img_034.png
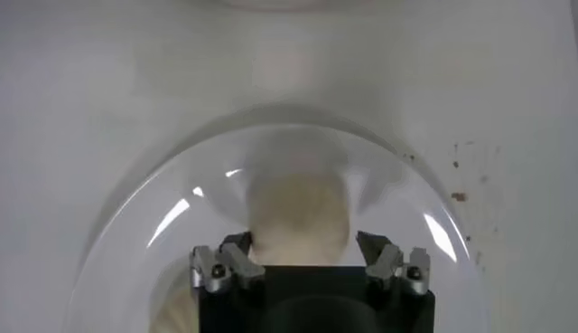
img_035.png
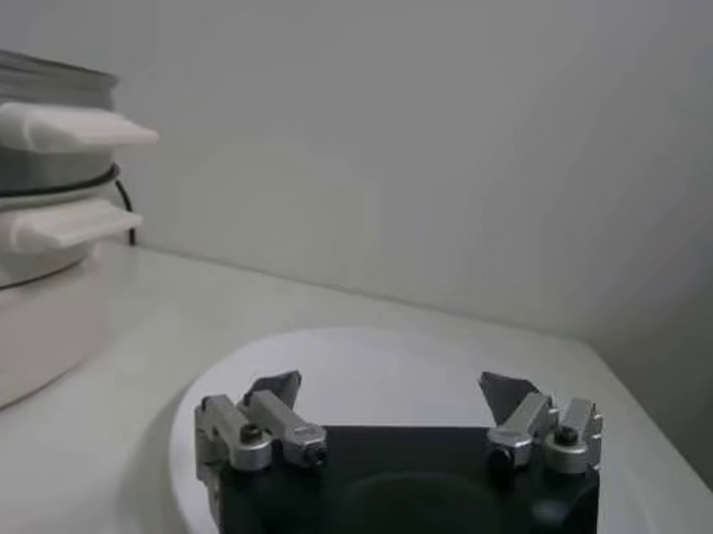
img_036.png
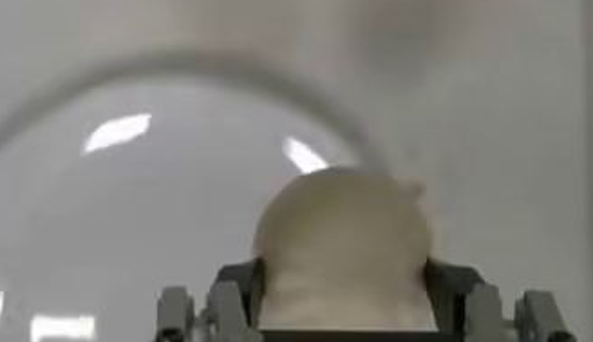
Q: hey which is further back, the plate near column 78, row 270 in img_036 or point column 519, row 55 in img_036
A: point column 519, row 55 in img_036
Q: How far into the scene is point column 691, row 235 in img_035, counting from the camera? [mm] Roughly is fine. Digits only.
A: 561
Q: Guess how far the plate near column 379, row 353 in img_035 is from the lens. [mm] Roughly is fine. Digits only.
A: 452
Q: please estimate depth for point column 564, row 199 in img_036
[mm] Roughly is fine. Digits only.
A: 480
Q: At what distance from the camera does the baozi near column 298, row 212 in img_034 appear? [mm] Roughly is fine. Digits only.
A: 238
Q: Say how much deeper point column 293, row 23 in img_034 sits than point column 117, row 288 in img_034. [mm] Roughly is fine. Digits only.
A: 39
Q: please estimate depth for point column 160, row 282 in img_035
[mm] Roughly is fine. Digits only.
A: 568
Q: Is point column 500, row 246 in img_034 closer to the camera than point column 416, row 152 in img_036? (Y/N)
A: Y
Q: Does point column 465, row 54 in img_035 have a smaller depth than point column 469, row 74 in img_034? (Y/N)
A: N
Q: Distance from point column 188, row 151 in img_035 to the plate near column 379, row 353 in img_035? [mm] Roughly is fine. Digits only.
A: 362
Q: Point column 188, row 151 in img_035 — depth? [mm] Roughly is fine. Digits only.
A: 607
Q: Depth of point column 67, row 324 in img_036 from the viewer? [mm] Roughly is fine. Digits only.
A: 415
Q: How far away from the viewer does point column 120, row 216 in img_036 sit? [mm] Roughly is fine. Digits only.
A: 421
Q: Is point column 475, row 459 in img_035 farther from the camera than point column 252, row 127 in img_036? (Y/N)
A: N
